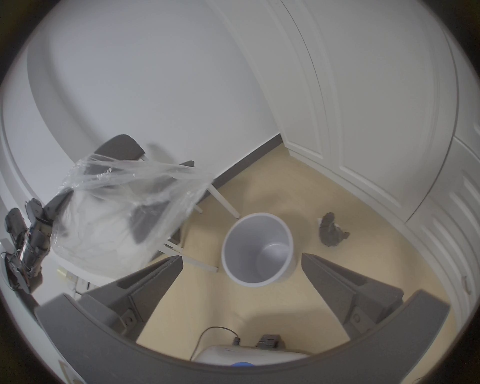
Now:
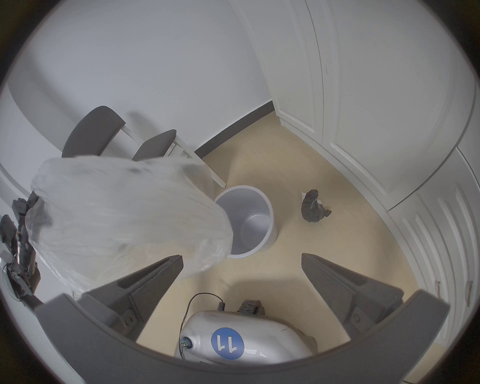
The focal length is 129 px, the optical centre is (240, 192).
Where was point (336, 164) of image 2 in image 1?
[348, 186]
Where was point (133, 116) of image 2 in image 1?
[152, 147]
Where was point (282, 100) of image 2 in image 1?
[288, 131]
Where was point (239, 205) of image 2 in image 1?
[256, 234]
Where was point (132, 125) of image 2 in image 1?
[151, 156]
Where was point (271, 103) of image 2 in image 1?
[279, 135]
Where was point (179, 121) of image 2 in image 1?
[195, 155]
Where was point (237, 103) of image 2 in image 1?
[248, 138]
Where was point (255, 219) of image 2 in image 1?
[272, 248]
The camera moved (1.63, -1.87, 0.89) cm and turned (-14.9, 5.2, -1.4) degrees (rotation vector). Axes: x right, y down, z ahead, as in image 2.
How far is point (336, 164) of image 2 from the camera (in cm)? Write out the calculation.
Match in image 1: (348, 186)
Lens distortion: too large to triangulate
Estimated depth ≈ 51.6 cm
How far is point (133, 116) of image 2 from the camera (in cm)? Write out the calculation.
Match in image 1: (152, 147)
Lens distortion: too large to triangulate
Estimated depth ≈ 58.1 cm
